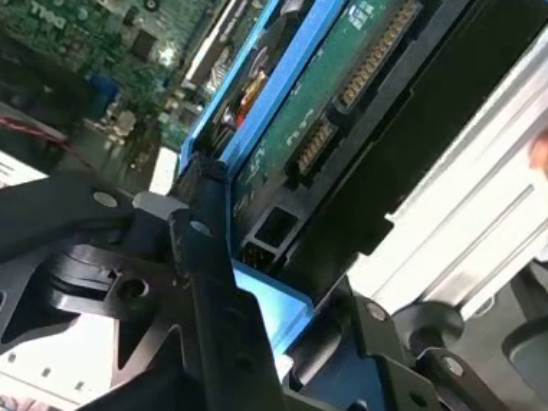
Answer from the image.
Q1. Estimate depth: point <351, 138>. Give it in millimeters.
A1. 120

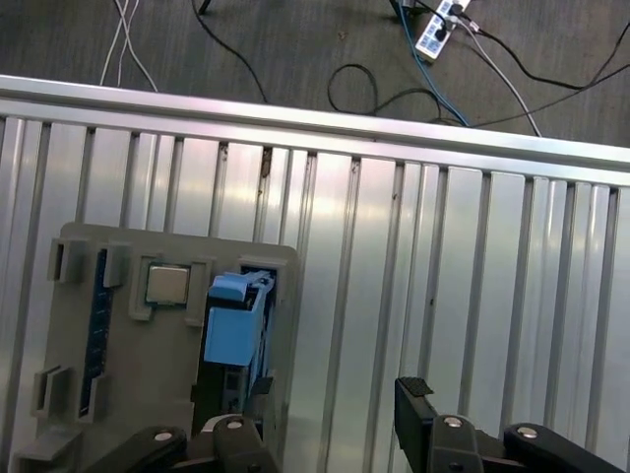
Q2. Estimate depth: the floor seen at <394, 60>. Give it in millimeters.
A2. 1203

